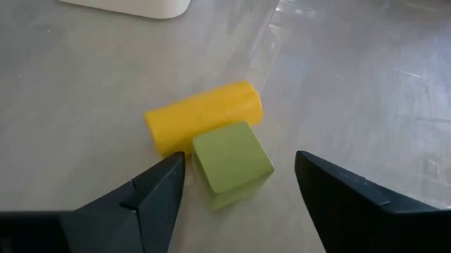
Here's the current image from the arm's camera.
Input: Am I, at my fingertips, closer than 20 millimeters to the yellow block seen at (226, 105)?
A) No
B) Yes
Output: A)
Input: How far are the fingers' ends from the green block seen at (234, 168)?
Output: 12 millimeters.
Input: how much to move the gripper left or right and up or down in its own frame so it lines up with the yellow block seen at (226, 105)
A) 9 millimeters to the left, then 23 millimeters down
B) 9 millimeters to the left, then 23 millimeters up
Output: B)
